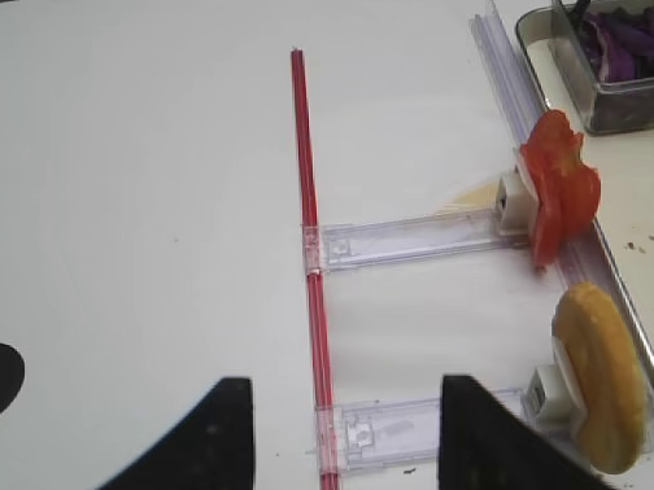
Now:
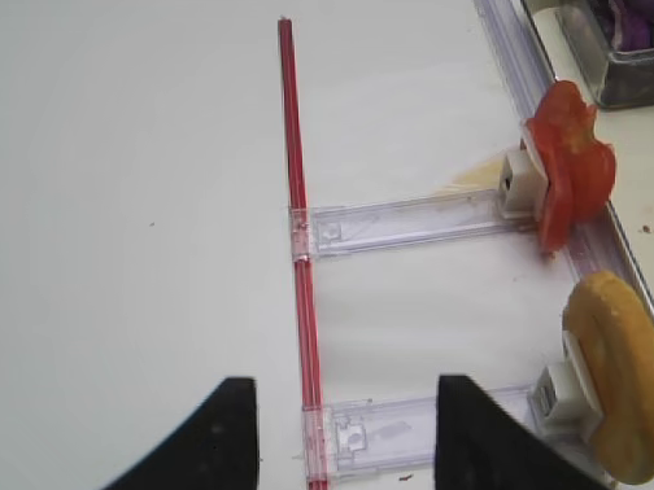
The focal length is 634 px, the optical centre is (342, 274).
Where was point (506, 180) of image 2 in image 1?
[502, 201]
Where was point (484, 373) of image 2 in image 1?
[484, 375]
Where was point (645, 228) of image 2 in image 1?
[630, 245]
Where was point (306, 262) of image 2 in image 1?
[318, 275]
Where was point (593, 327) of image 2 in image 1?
[577, 332]
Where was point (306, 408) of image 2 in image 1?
[319, 408]
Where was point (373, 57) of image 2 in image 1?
[379, 86]
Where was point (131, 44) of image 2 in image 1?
[154, 73]
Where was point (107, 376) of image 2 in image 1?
[135, 379]
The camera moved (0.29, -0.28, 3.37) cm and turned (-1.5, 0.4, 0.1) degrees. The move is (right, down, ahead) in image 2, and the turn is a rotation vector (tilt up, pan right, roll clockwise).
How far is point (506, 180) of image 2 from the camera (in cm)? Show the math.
Same point in image 1: (502, 201)
Lens distortion: small
Corrected for the turn = (502, 201) rotated by (1.5, -0.4, -0.1) degrees = (498, 184)
Parallax in x = 498 - 506 = -8 px, too small to triangulate
Depth ≈ 38.8 cm
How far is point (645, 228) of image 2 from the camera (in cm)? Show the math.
Same point in image 1: (630, 245)
Lens distortion: small
Corrected for the turn = (630, 245) rotated by (1.5, -0.4, -0.1) degrees = (625, 228)
Parallax in x = 625 - 645 = -20 px
Pixels from centre = 625 - 342 = 283 px
Depth = (focal length × move right - pixels from centre × move ahead) / parallax = (634 × 0.29 - 283 × 3.37) / (-20) = (183.86 - 953.71) / (-20) = -769.85 / (-20) = 38.5 cm
